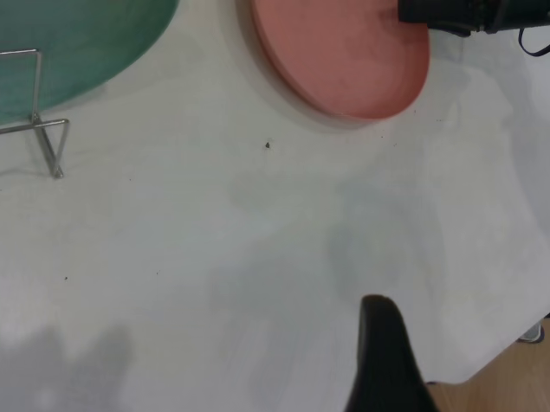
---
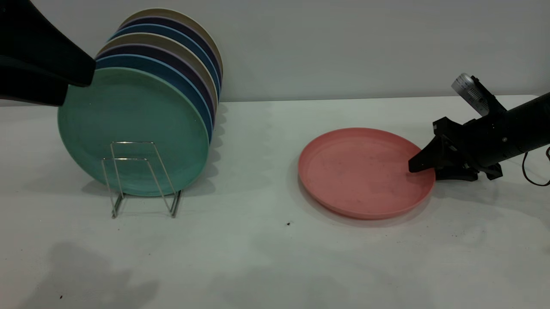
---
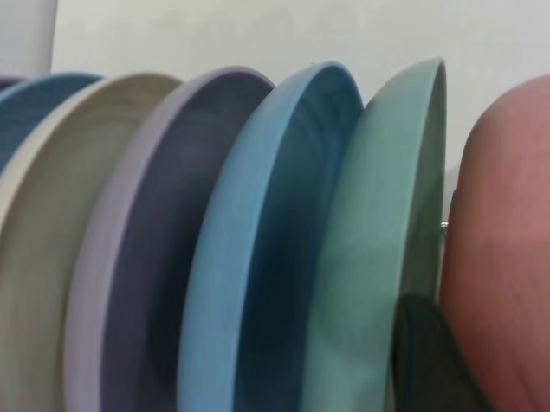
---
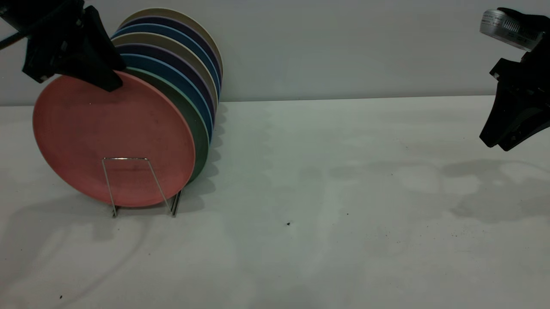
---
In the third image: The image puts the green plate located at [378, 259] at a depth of 132 millimetres.
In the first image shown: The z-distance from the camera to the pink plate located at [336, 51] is 484 millimetres.
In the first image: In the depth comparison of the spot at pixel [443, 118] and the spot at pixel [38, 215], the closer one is the spot at pixel [38, 215].
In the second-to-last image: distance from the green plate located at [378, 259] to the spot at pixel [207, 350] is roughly 48 millimetres
